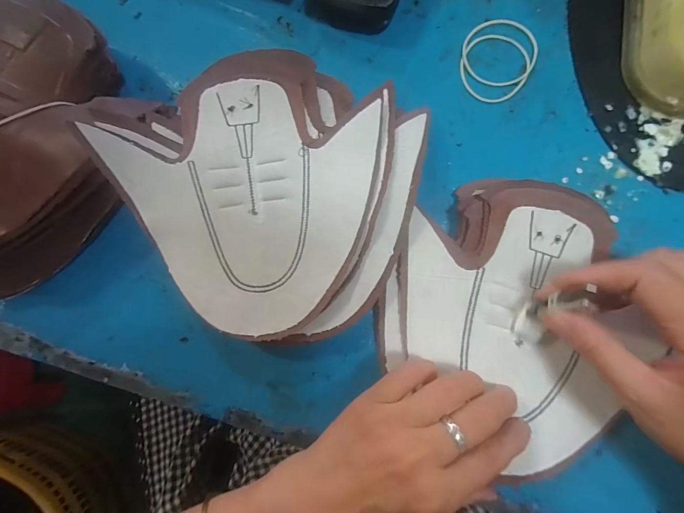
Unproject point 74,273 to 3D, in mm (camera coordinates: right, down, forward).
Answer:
(-205, 13, 262)

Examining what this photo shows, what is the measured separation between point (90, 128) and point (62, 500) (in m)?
0.939

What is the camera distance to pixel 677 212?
23.6 centimetres

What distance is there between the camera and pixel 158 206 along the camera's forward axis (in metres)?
0.234

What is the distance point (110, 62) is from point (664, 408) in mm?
397

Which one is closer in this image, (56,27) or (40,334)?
(56,27)

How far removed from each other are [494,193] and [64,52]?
1.005ft

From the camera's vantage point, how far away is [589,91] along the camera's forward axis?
0.249 meters

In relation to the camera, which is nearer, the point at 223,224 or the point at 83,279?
the point at 223,224

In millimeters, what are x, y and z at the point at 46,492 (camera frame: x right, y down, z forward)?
(-639, 511, 740)

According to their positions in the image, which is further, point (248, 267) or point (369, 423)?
point (248, 267)

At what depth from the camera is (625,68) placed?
0.801 feet

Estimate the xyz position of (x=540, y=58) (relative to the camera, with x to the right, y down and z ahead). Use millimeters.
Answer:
(147, -147, 254)

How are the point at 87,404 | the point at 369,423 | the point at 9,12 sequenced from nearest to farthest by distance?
the point at 369,423 < the point at 9,12 < the point at 87,404

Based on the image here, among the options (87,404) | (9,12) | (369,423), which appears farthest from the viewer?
(87,404)

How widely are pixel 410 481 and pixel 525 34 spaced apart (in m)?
0.307

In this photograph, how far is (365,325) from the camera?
0.247m

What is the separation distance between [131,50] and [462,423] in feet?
1.184

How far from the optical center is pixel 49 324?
26.5 cm

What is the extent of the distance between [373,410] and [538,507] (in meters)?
0.144

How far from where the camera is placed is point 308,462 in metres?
0.201

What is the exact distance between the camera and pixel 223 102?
0.774 ft

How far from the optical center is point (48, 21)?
0.763ft
